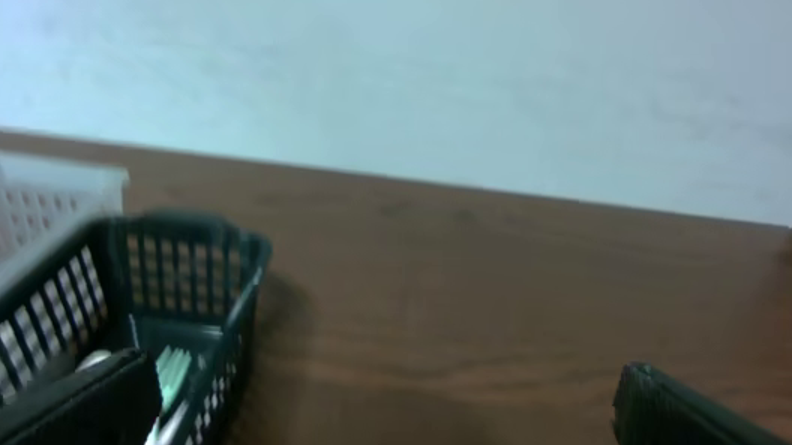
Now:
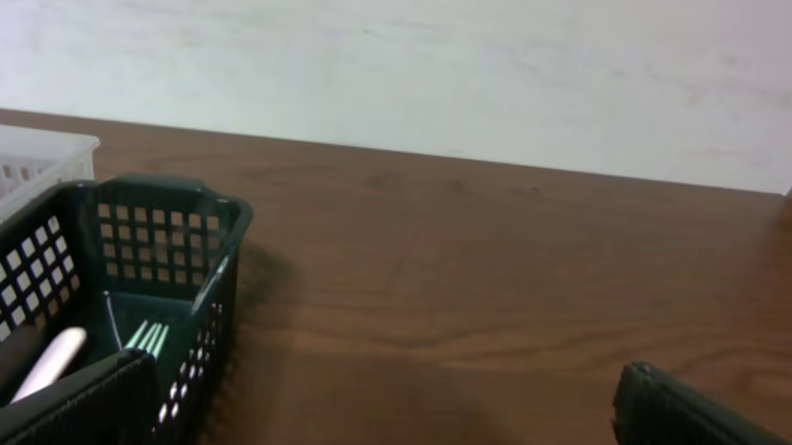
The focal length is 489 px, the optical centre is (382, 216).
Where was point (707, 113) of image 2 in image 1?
[712, 148]
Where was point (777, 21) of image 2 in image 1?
[780, 62]
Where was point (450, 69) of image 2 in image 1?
[461, 103]
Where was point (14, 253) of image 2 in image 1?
[50, 282]
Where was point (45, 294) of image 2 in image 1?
[77, 321]
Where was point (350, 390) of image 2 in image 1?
[361, 419]
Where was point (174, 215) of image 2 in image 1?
[198, 247]
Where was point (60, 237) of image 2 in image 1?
[92, 266]
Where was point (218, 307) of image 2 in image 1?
[238, 338]
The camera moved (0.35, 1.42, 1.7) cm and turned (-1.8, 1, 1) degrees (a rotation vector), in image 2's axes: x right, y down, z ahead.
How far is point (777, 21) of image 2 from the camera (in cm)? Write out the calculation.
Match in image 1: (780, 62)
Lens distortion: small
Without the rotation = (780, 62) rotated by (1.8, -1, -1) degrees = (767, 40)
Shift in y = 40 − 21 = 19 px
Pixels from centre = 40 − 216 = -176 px
Depth = (focal length × move down − pixels from centre × move ahead) / shift = (489 × 1.42 − (-176) × 1.7) / 19 = (694.38 − (-299.2)) / 19 = 993.58 / 19 = 52.3 cm
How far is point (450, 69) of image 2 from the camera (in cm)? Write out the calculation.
Match in image 1: (461, 103)
Lens distortion: small
Without the rotation = (461, 103) rotated by (1.8, -1, -1) degrees = (451, 86)
Shift in y = 86 − 69 = 17 px
Pixels from centre = 86 − 216 = -130 px
Depth = (focal length × move down − pixels from centre × move ahead) / shift = (489 × 1.42 − (-130) × 1.7) / 17 = (694.38 − (-221)) / 17 = 915.38 / 17 = 53.8 cm
